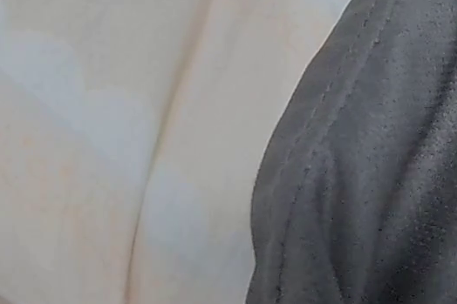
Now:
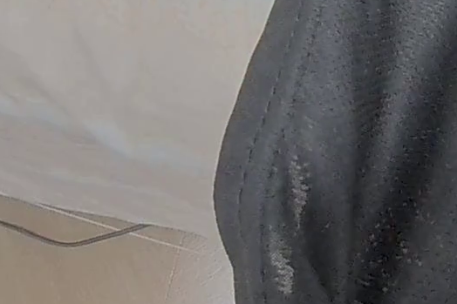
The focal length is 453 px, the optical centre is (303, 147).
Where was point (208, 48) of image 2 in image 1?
[18, 196]
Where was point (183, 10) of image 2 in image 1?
[6, 135]
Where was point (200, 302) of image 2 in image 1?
out of view
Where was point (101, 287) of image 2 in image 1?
out of view
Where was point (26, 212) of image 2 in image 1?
out of view
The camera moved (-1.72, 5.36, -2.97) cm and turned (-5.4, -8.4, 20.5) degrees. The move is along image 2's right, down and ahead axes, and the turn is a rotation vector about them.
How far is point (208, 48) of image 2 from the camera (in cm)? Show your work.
Same point in image 1: (18, 196)
Lens distortion: too large to triangulate
Estimated depth: about 13.8 cm
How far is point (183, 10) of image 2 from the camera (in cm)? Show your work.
Same point in image 1: (6, 135)
Lens distortion: too large to triangulate
Estimated depth: about 13.7 cm
